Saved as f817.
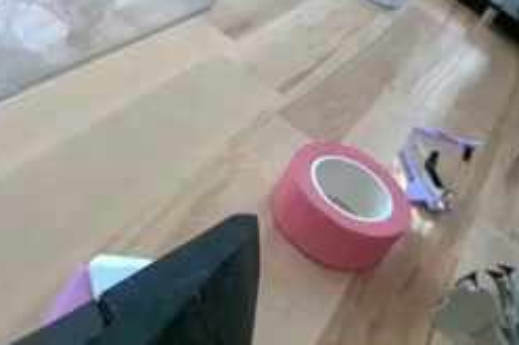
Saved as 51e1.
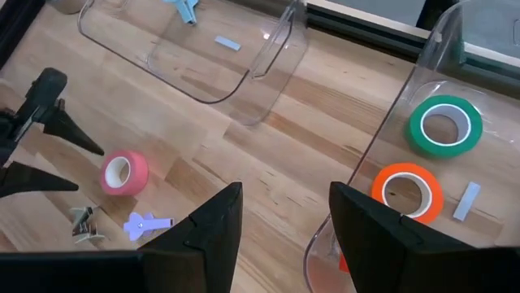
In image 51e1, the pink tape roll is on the left.
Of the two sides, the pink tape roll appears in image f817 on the right.
